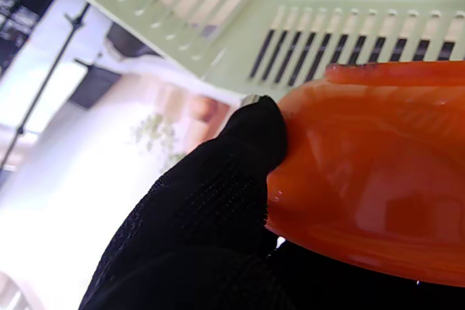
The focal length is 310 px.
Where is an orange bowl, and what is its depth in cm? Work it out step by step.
Pixel: (446, 182)
Edge pixels: (459, 61), (459, 285)
Apparent span = 285 − 61 = 224 px
Real span ≈ 6.8 cm
Distance from the camera = focal length × real span ÷ apparent span = 310 × 6.8 ÷ 224 = 9.4 cm
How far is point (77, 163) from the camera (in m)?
0.77
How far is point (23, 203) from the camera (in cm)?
78.7
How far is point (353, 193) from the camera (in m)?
0.10
